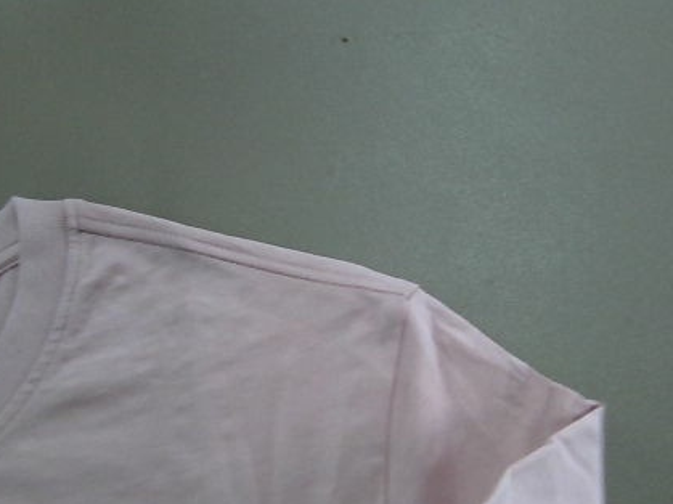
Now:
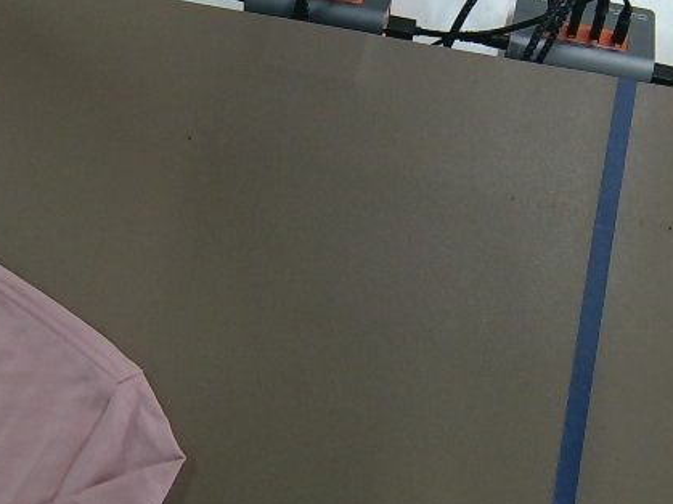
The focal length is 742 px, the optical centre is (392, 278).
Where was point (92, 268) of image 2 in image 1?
[302, 197]
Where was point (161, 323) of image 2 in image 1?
[414, 229]
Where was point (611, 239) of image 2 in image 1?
out of view
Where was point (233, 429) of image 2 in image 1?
[558, 312]
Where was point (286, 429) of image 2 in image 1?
[617, 291]
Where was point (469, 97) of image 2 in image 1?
out of view
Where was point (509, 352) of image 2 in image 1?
out of view
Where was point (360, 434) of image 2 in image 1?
out of view
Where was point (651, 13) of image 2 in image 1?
out of view
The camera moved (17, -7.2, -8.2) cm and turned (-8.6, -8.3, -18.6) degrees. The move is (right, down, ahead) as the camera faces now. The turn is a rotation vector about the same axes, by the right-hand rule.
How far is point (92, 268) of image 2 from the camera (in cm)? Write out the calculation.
Same point in image 1: (302, 197)
Lens distortion: small
Corrected for the turn = (302, 197) rotated by (8.6, 8.3, 18.6) degrees = (457, 76)
Shift in x = 457 − 92 = 365 px
Pixels from centre = 457 − 392 = 65 px
Depth = (focal length × move right − pixels from centre × move ahead) / shift = (742 × 17 − 65 × (-8.2)) / 365 = (12614 − (-533)) / 365 = 13147 / 365 = 36.0 cm
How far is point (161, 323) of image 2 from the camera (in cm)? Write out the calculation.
Same point in image 1: (414, 229)
Lens distortion: small
Corrected for the turn = (414, 229) rotated by (8.6, 8.3, 18.6) degrees = (556, 143)
Shift in x = 556 − 161 = 395 px
Pixels from centre = 556 − 392 = 164 px
Depth = (focal length × move right − pixels from centre × move ahead) / shift = (742 × 17 − 164 × (-8.2)) / 395 = (12614 − (-1344.8)) / 395 = 13958.8 / 395 = 35.3 cm
